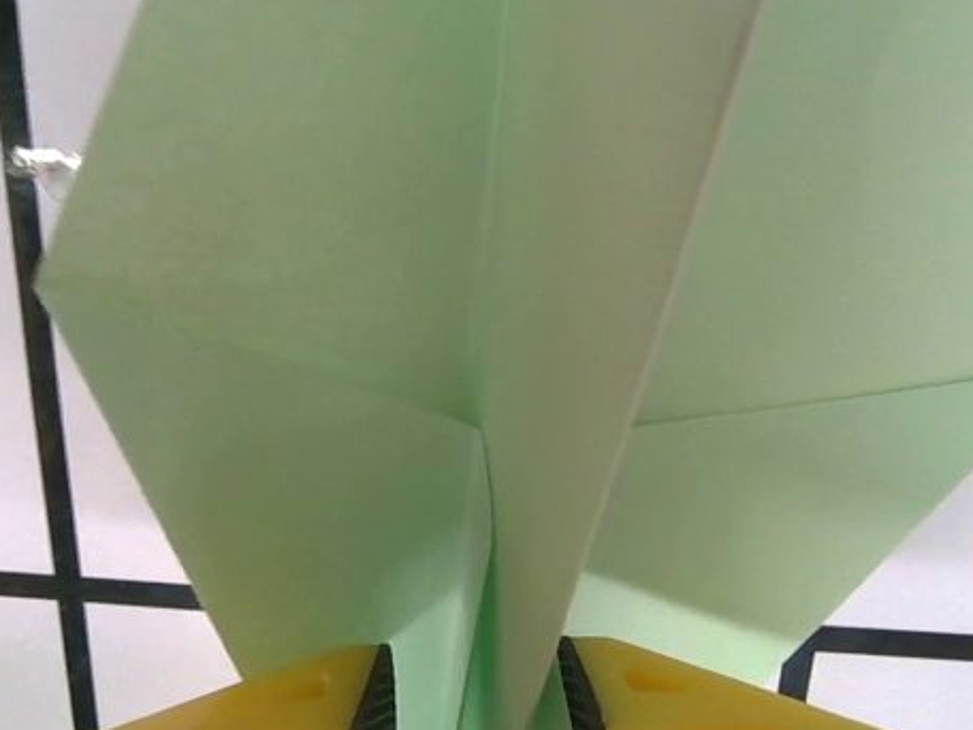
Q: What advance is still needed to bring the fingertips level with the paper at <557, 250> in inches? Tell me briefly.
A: 0.5 in from the fingertips.
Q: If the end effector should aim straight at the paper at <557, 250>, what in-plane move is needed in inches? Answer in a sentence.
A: Move 0.3 in to the right and 1.8 in up.
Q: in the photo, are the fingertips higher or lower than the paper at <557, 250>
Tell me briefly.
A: In the photo, the fingertips appear lower than the paper at <557, 250>.
